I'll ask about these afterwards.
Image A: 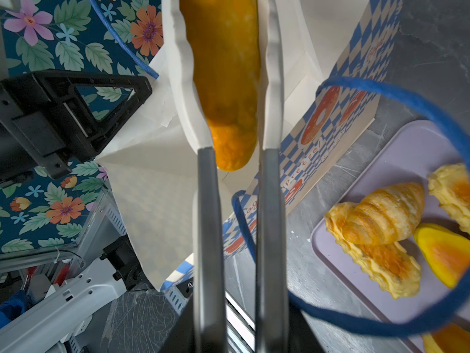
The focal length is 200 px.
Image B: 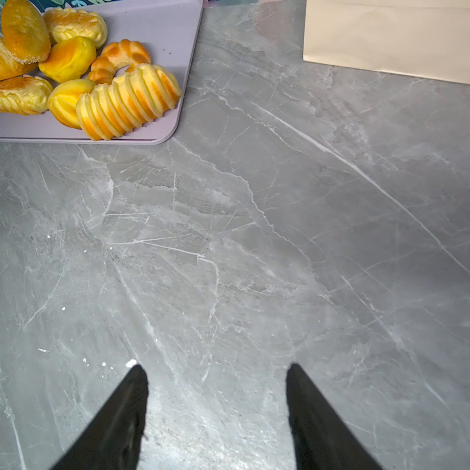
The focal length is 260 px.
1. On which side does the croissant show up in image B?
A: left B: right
A
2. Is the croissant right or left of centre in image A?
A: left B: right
B
